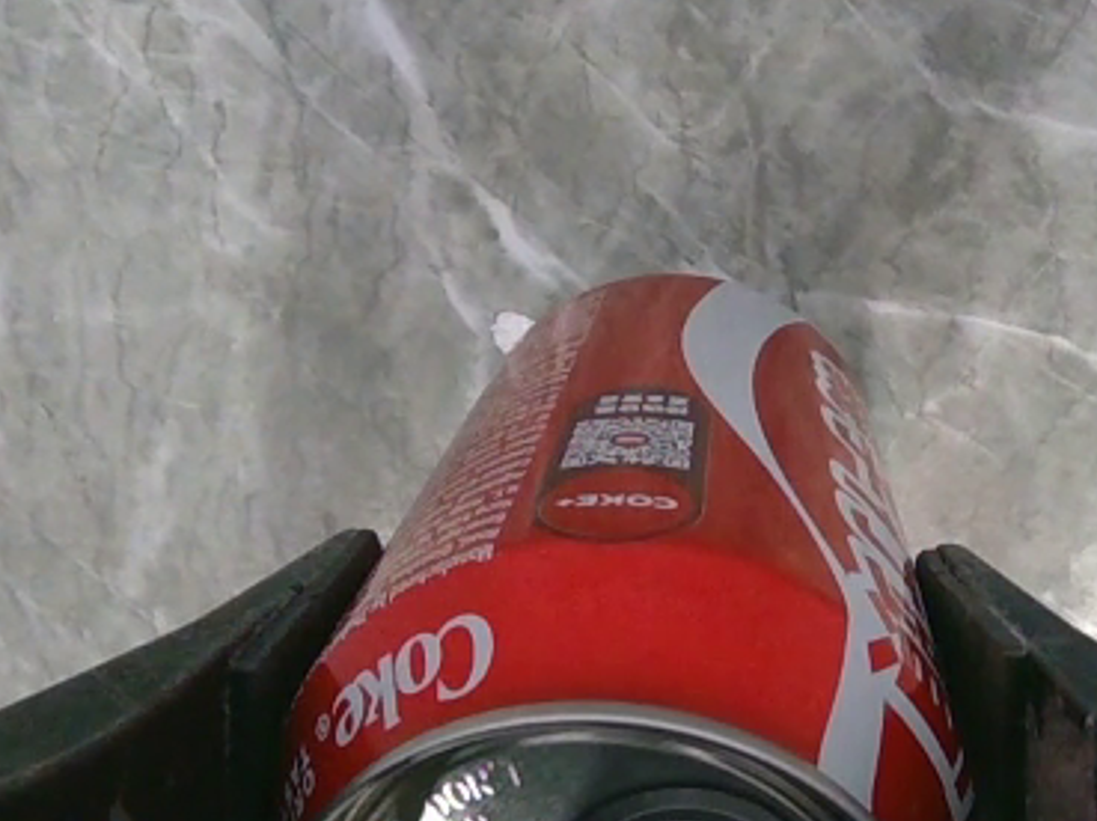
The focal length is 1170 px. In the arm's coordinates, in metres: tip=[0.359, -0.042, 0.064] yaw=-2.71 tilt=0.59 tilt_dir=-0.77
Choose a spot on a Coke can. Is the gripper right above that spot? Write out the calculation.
Coke can: at (628, 795)
Where the gripper would land: (676, 554)
Error right in the image ≈ 0.009 m, after correcting for the viewing angle (in raw pixels, the point is left of the landing spot)
Error up in the image ≈ 0.003 m
Image right, in the arm's axes = (cos(yaw), sin(yaw)) = (cos(-2.71), sin(-2.71)) = (-0.908, -0.418)
Image up, in the arm's axes = (-sin(yaw), cos(yaw)) = (0.418, -0.908)
Move = error right × image right + error up × image up = 0.009 × (-0.908, -0.418) + 0.003 × (0.418, -0.908) = (-0.007, -0.006) m
New position = tip + move = (0.359, -0.042) + (-0.007, -0.006) = (0.352, -0.048) m
Length of the move = √((-0.007)² + (-0.006)²) = 0.009 m
Lined up (within 0.02 m)? 0.009 < 0.02, so yes
